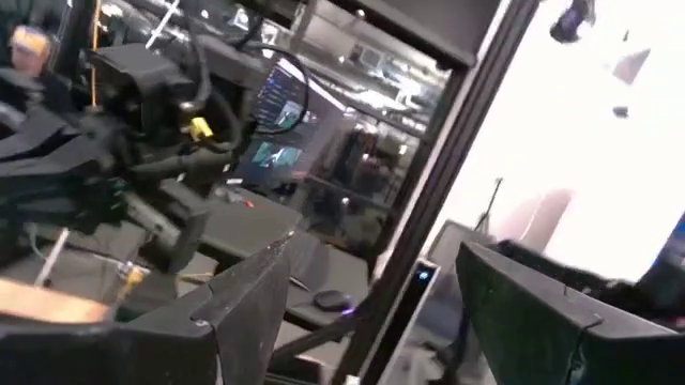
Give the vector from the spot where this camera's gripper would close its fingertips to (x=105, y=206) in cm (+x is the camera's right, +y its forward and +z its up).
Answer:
(-16.5, 11.2, 1.2)

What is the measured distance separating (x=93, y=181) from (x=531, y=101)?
3.520 metres

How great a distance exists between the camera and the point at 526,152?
3.159 meters

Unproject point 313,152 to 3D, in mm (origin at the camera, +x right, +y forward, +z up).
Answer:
(-119, 1254, 157)

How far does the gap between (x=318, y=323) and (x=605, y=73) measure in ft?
11.339

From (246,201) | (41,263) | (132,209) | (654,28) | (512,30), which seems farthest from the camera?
(654,28)

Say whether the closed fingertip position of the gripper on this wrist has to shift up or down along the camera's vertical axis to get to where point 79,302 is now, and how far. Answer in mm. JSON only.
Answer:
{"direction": "down", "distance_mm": 181}

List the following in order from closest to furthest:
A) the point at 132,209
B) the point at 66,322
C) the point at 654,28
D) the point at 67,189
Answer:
1. the point at 67,189
2. the point at 132,209
3. the point at 66,322
4. the point at 654,28

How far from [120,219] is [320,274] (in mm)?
902

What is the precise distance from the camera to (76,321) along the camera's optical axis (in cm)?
60.8

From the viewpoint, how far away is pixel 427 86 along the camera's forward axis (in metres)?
3.552

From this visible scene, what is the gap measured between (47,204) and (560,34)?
3.617 m

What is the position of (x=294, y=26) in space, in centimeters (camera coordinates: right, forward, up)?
(-43.2, 291.7, 143.7)

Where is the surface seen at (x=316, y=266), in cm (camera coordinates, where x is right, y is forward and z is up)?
(-9.7, 113.2, -23.1)

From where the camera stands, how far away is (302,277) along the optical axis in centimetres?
99.2

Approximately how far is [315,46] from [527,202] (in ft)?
7.928

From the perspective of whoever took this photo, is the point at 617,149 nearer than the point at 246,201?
No

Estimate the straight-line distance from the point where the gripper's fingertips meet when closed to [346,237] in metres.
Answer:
3.759

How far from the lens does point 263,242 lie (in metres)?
0.971

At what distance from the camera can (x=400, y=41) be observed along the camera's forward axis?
3.241 metres

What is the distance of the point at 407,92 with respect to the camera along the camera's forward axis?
351.8cm

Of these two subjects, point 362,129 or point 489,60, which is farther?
point 362,129

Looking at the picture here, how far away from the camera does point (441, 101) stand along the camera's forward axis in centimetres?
358.9

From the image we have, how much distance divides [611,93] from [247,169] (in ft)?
11.221

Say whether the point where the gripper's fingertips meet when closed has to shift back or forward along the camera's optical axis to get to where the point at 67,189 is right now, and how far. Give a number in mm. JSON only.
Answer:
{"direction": "forward", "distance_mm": 90}

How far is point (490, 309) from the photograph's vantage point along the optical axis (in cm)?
8.8
